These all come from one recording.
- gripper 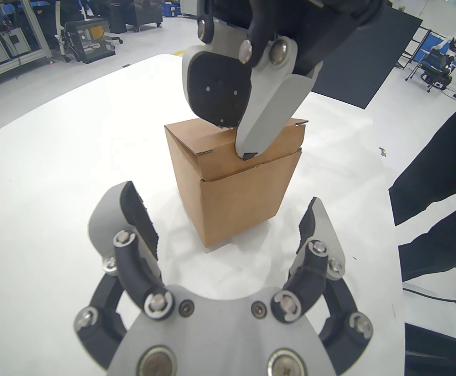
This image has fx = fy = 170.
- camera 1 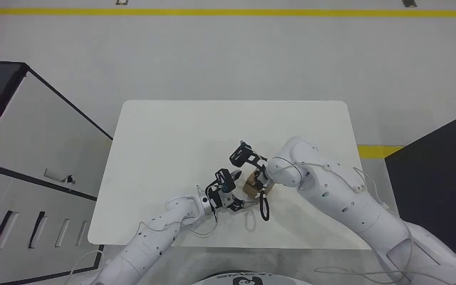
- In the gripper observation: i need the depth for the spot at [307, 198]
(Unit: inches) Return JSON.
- {"result_in": 8.4}
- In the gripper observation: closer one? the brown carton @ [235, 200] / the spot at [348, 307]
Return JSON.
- {"result": "spot at [348, 307]"}
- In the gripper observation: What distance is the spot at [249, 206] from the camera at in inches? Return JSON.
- {"result_in": 5.6}
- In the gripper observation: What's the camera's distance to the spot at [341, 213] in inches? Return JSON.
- {"result_in": 8.0}
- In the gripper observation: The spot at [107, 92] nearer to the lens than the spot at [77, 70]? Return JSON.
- {"result": true}
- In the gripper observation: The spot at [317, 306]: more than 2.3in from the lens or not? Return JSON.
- {"result": true}
